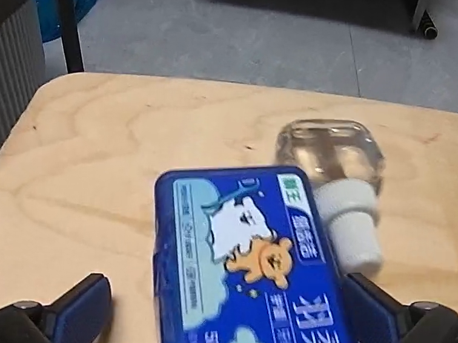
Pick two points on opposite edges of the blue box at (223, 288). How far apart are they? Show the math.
Physical span ≈ 5.9 cm
Opposite edges: (153, 293), (340, 282)
Apparent span = sqrt((340 - 153)^2 + (293 - 282)^2) = 187 px
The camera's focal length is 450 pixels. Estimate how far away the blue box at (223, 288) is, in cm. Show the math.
Distance = focal length * physical span / apparent span = 450 * 5.9 / 187 = 14.2 cm
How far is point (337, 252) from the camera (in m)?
0.161
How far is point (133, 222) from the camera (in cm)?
18.8
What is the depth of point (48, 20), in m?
0.923
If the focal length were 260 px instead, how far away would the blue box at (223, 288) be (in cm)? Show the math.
Distance = focal length * physical span / apparent span = 260 * 5.9 / 187 = 8.2 cm
